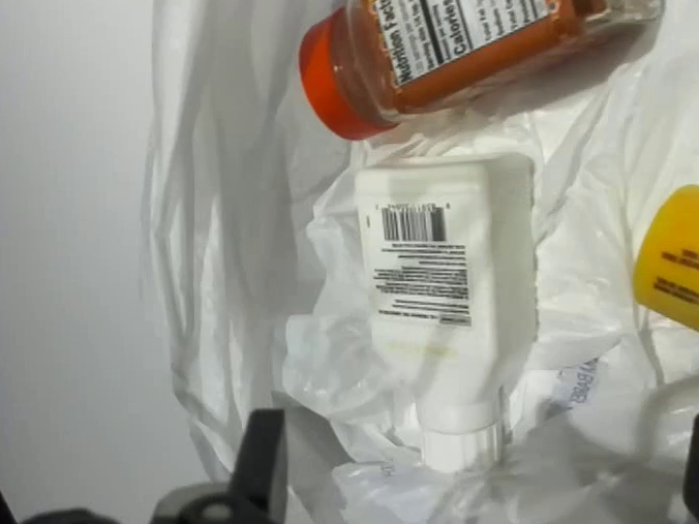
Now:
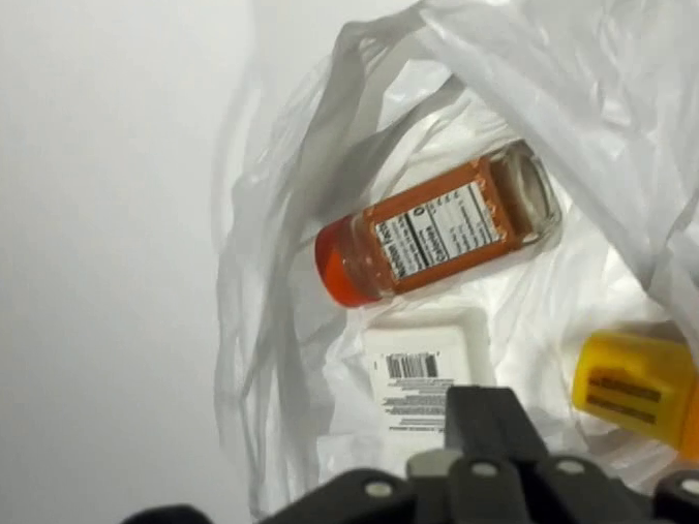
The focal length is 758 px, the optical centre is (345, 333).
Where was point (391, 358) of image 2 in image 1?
[387, 210]
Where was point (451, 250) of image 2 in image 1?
[476, 36]
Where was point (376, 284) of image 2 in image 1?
[375, 98]
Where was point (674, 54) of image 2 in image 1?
out of view
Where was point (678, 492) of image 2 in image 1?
on the gripper
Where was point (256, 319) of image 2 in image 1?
[181, 115]
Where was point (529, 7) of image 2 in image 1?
out of view
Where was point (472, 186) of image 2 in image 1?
out of view
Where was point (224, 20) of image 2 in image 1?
out of view
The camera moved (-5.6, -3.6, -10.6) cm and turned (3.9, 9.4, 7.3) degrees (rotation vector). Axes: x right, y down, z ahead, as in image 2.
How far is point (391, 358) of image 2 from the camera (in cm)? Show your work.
Match in image 1: (387, 210)
Lens distortion: small
With the camera's turn undone = (387, 210) rotated by (-3.9, -9.4, -7.3) degrees = (250, 265)
Disparity in x = 250 - 391 = -141 px
Pixels from centre = 250 - 345 = -95 px
Depth = (focal length · move right - pixels from centre · move ahead) / disparity = (758 · (-5.6) - (-95) · (-10.6)) / (-141) = (-4244.8 - 1007) / (-141) = -5251.8 / (-141) = 37.2 cm
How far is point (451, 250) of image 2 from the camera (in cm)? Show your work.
Match in image 1: (476, 36)
Lens distortion: small
With the camera's turn undone = (476, 36) rotated by (-3.9, -9.4, -7.3) degrees = (315, 91)
Disparity in y = 91 - 250 = -159 px
Pixels from centre = 91 - 333 = -242 px
Depth = (focal length · move down - pixels from centre · move ahead) / disparity = (758 · (-3.6) - (-242) · (-10.6)) / (-159) = (-2728.8 - 2565.2) / (-159) = -5294 / (-159) = 33.3 cm
